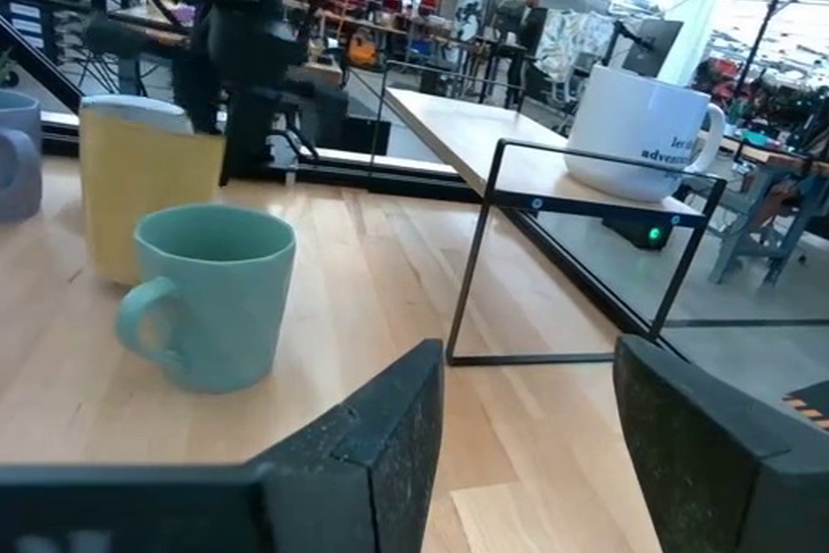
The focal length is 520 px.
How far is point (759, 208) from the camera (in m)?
3.499
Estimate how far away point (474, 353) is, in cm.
41.5
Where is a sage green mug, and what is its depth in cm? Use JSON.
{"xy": [207, 297], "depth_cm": 27.1}
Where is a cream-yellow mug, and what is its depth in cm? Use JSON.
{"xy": [143, 185], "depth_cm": 34.3}
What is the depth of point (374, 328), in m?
0.416
